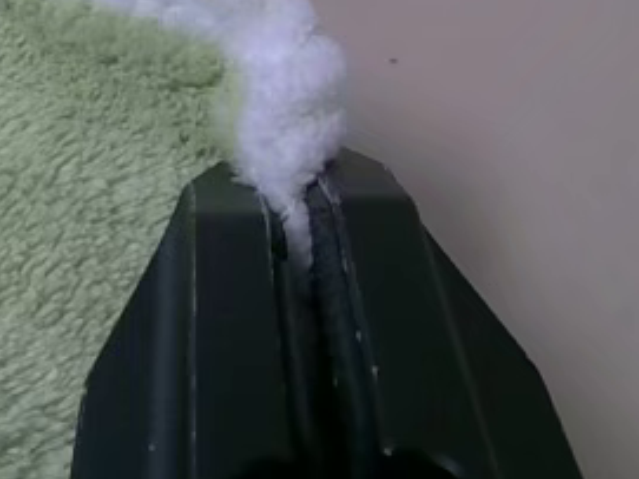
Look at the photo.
Find the depth of pixel [163, 53].
1. 0.051 m
2. 0.098 m
=> 2
Compare the depth of pixel [185, 253] and pixel [225, 67]; which is closer to the camera?
1. pixel [225, 67]
2. pixel [185, 253]
=> 2
How far into the scene is pixel [333, 421], counting from the camera?
1. 0.068 m
2. 0.133 m
=> 1
